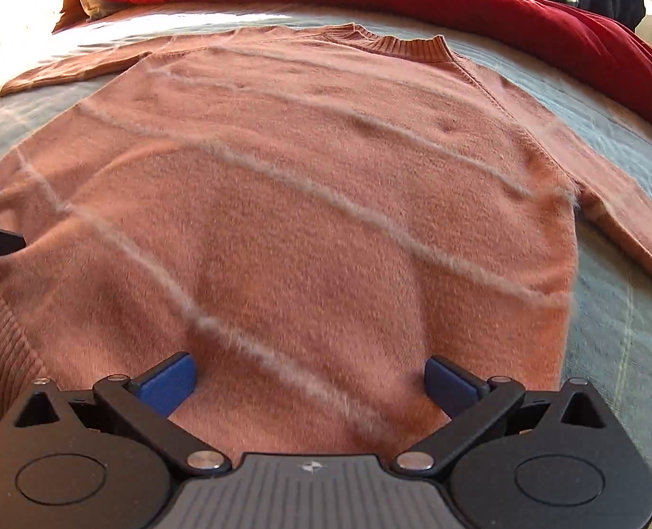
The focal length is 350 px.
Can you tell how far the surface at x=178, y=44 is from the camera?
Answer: about 419 millimetres
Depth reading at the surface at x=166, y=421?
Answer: about 66 millimetres
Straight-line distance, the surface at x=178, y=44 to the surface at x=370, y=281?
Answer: about 481 millimetres
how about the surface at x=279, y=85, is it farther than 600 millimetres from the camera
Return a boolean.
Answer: false
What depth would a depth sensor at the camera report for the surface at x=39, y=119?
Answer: about 299 millimetres
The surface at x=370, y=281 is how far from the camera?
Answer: about 168 millimetres
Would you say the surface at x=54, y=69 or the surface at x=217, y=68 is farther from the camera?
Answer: the surface at x=54, y=69
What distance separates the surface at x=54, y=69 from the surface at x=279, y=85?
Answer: about 489 millimetres
